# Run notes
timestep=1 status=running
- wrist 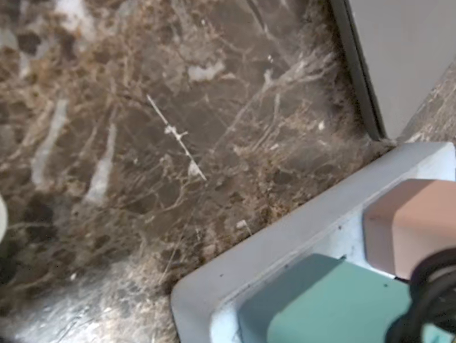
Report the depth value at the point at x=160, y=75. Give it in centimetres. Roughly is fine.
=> 13 cm.
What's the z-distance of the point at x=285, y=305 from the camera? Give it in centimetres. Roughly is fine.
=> 11 cm.
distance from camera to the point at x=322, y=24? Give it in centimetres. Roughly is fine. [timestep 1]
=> 18 cm.
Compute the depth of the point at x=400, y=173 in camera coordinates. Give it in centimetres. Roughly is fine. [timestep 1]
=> 18 cm.
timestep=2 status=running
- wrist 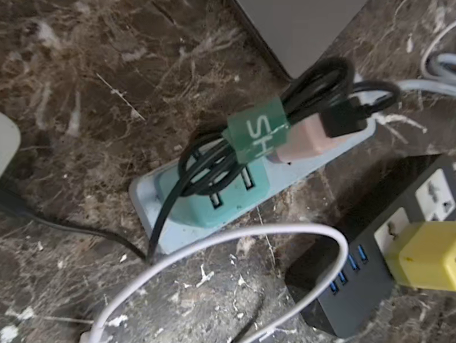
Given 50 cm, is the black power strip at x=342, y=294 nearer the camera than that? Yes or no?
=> Yes.
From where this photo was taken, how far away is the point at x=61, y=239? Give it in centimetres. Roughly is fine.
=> 20 cm.
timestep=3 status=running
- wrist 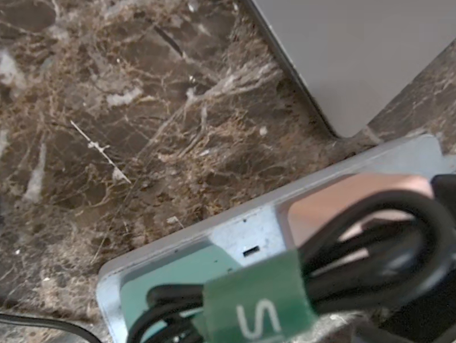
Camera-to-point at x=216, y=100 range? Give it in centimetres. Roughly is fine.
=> 19 cm.
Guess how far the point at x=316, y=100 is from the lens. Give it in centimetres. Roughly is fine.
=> 19 cm.
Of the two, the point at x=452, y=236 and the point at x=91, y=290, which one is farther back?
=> The point at x=91, y=290.
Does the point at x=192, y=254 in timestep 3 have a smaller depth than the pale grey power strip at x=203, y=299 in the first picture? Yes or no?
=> No.
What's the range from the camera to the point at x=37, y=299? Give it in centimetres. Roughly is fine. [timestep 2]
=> 20 cm.
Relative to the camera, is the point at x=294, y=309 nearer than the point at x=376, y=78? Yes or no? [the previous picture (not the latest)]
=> Yes.
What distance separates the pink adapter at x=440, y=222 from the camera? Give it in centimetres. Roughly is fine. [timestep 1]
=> 14 cm.
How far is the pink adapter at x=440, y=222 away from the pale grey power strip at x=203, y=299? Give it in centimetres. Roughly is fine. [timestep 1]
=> 9 cm.
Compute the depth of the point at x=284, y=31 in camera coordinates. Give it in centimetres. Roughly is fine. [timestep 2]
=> 26 cm.
